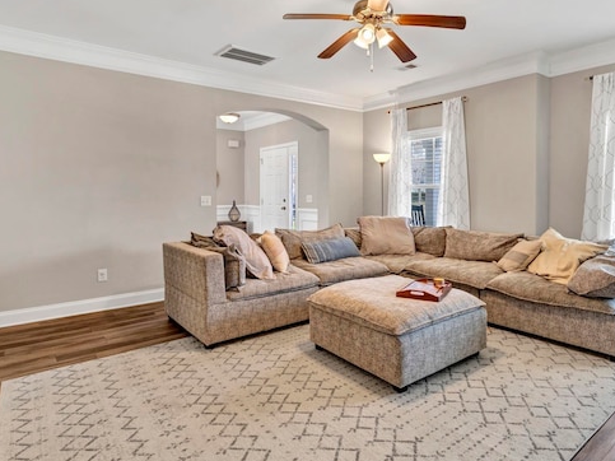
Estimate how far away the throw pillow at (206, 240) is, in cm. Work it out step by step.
Endpoints: (190, 238), (219, 244)
Actual size ≈ 27.2 cm
Size in pixels = √((219 − 190)² + (244 − 238)²) = 30 px
Focal length ≈ 400 px
Depth = focal length × actual size ÷ size in pixels = 400 × 27.2 ÷ 30 = 362.7 cm
